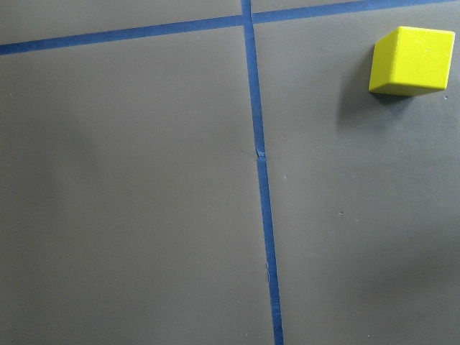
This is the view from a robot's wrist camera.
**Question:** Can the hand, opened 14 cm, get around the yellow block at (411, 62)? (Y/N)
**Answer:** Y.

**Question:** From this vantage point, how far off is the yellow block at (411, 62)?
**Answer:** 279 mm.

